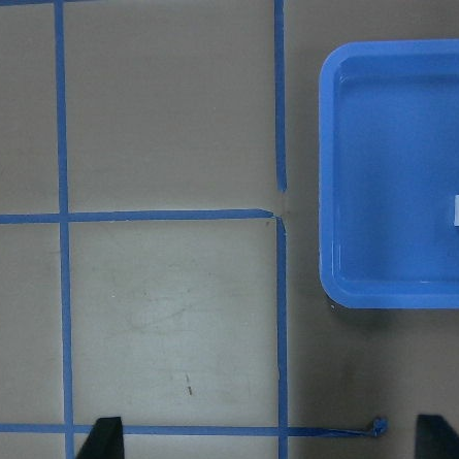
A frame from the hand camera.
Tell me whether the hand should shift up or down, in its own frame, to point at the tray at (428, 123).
Up

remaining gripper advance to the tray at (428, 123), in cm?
Around 36.4 centimetres

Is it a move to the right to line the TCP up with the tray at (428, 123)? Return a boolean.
True

